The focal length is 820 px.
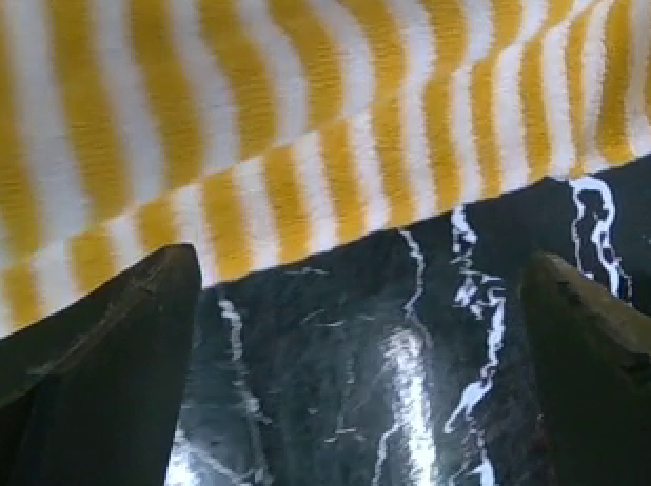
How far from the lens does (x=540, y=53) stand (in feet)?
0.722

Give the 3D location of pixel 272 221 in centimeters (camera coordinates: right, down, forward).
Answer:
(-1.3, -0.5, 20.5)

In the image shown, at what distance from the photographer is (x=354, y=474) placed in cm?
26.9

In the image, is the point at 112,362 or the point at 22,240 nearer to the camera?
the point at 112,362

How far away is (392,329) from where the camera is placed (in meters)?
0.253

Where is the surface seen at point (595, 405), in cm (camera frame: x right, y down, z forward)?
(3.5, 2.1, 10.7)

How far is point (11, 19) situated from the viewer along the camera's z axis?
0.166m

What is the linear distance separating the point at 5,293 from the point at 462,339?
0.144m

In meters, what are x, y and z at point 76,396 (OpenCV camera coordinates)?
(-0.027, 0.017, 0.093)

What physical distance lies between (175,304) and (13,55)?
2.74 inches

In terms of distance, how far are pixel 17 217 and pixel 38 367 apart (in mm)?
92

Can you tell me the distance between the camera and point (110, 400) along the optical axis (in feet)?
0.343

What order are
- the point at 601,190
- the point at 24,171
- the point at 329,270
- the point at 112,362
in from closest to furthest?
1. the point at 112,362
2. the point at 24,171
3. the point at 329,270
4. the point at 601,190

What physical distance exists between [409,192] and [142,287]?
0.110 meters

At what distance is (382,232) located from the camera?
23.7 cm

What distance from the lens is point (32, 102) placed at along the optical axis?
17.2 centimetres

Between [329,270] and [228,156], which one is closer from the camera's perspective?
[228,156]

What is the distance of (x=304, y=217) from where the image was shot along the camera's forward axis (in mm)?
208

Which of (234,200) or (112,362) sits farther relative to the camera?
(234,200)

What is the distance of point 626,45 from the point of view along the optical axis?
0.229 m

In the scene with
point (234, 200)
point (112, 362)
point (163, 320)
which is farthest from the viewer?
point (234, 200)

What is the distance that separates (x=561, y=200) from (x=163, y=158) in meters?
0.144

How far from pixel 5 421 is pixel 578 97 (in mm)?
194
